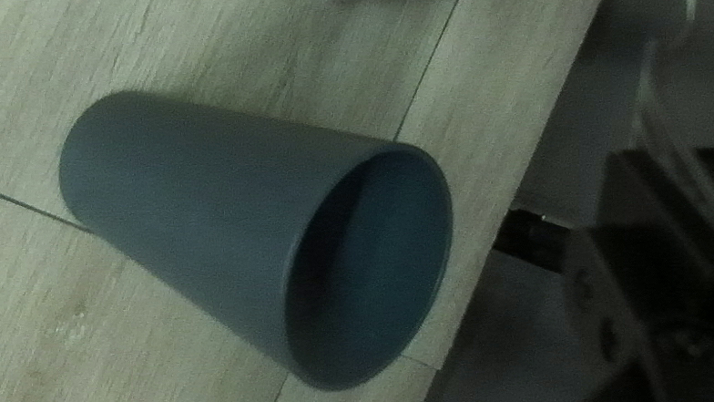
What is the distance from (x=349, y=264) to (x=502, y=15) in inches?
11.36

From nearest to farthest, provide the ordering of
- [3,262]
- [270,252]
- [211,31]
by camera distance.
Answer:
[270,252] < [3,262] < [211,31]

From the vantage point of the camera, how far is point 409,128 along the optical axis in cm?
58.0

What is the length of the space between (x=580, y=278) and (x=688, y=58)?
2.053ft

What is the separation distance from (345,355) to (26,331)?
0.148 metres

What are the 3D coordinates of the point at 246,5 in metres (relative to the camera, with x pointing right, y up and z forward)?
(-0.052, 0.091, 0.454)

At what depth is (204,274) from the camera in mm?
324

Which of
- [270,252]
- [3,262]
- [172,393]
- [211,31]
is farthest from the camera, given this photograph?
[172,393]

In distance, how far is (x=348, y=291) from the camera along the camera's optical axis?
0.380 meters

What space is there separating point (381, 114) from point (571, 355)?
0.282 meters

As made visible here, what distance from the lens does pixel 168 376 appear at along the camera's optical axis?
19.09 inches

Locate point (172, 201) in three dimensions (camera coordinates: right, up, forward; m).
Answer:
(-0.064, 0.000, 0.334)

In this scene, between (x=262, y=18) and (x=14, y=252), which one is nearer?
(x=14, y=252)

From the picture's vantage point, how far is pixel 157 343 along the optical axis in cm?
47.2

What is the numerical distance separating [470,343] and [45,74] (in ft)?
1.564

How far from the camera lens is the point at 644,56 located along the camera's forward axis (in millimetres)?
752

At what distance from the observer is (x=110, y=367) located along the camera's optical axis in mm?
455

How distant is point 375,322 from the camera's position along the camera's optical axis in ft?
1.207

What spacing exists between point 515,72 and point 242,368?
269mm

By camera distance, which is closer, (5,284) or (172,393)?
(5,284)

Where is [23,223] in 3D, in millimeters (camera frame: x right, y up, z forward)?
(-138, -9, 395)

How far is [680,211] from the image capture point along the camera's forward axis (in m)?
0.141
